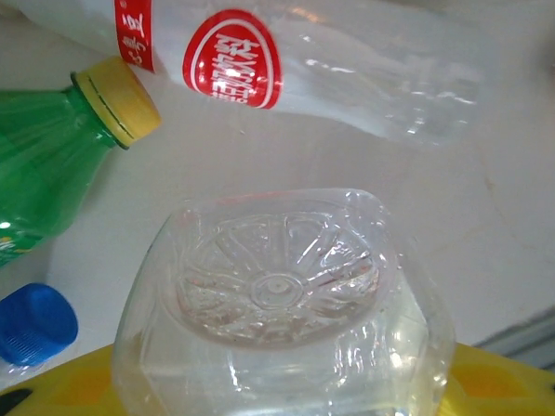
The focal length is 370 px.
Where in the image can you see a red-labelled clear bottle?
[266,70]

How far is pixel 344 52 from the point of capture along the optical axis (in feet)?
0.430

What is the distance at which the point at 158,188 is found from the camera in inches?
7.17

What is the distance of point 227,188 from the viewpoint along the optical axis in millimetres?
191

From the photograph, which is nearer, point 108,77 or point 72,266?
point 108,77

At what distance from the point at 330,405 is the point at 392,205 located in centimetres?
15.9

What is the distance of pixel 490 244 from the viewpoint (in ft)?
0.795

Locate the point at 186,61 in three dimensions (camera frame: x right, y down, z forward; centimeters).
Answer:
(-3.2, -5.2, 13.1)

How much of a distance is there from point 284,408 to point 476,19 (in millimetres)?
221

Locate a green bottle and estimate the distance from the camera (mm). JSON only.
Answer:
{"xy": [38, 176], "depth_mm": 123}

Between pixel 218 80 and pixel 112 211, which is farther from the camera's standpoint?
pixel 112 211

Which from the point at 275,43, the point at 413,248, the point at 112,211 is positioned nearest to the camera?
the point at 275,43

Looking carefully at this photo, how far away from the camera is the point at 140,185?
0.589 ft

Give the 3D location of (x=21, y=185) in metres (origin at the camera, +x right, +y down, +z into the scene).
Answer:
(-0.084, -0.007, 0.120)

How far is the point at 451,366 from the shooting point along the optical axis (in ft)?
0.227

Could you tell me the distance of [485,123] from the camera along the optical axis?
21.7 cm

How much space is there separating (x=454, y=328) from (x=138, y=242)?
21.8 cm

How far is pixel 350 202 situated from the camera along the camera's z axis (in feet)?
0.676

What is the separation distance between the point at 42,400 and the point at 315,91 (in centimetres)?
12.0
